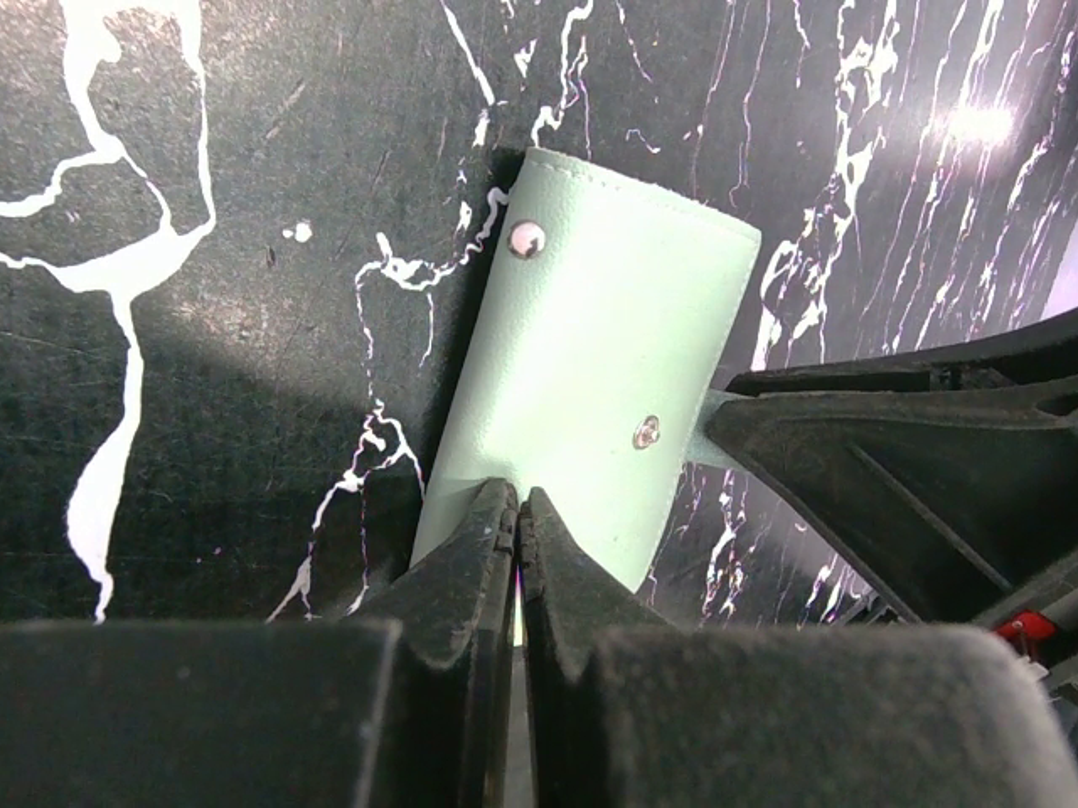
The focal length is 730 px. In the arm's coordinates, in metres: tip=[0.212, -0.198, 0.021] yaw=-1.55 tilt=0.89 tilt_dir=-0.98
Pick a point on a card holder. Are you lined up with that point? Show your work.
Card holder: pixel (593, 320)
Where the gripper would land if lowered vertically: (480, 479)
Gap right in the picture ≈ 0.017 m
Gap up in the picture ≈ 0.035 m
Picture right, in the arm's axes = (cos(yaw), sin(yaw)) = (cos(-1.55), sin(-1.55)) = (0.021, -1.000)
Picture up, in the arm's axes = (-sin(yaw), cos(yaw)) = (1.000, 0.021)
Move = gap right * picture right + gap up * picture up = 0.017 * (0.021, -1.000) + 0.035 * (1.000, 0.021) = (0.035, -0.016) m
New position = tip + move = (0.212, -0.198) + (0.035, -0.016) = (0.247, -0.214) m
Length of the move = sqrt(0.035^2 + (-0.016)^2) = 0.038 m
Lined up (within 0.02 m)? 0.038 >= 0.02, so no
